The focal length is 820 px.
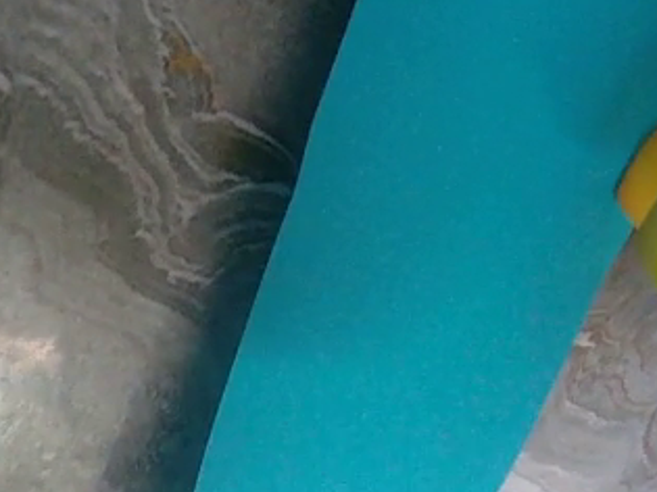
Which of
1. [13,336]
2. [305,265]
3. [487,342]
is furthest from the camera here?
[487,342]

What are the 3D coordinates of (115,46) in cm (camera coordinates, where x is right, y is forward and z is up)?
(-1.9, 7.2, 1.7)

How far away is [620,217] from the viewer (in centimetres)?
15.0

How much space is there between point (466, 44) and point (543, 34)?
1.4cm

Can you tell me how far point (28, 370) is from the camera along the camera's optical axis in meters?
0.08

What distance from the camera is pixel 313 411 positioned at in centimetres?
11.4

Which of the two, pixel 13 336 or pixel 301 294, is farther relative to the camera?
pixel 301 294

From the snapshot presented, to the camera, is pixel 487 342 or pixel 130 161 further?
pixel 487 342

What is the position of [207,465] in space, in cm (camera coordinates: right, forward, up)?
(-1.6, 10.6, -2.9)

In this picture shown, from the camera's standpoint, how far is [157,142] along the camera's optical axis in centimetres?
7.9

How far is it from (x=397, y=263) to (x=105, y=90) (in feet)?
0.17

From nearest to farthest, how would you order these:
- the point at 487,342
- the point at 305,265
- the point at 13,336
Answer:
the point at 13,336 → the point at 305,265 → the point at 487,342

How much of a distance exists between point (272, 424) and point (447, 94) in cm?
4.8

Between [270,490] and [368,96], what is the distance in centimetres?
5.9

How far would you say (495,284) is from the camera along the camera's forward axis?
0.431 ft

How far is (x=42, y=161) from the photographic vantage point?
2.82 inches

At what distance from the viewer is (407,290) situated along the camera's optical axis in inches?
4.56

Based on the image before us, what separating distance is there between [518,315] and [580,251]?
1.6 centimetres

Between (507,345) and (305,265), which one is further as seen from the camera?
(507,345)

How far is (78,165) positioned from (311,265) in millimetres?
34

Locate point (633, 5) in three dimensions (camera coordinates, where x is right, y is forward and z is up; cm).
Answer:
(4.1, 11.9, 3.2)

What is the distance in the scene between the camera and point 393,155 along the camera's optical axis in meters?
0.10

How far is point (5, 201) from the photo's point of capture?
2.78 inches
